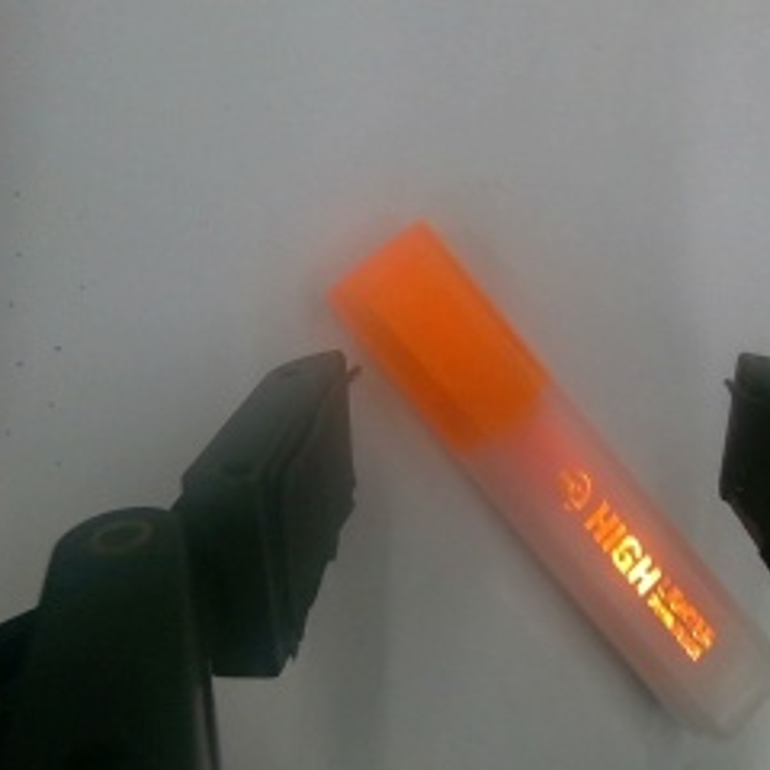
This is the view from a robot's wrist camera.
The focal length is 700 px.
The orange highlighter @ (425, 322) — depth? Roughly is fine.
about 5 inches
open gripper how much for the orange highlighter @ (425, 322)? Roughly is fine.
about 1 inch
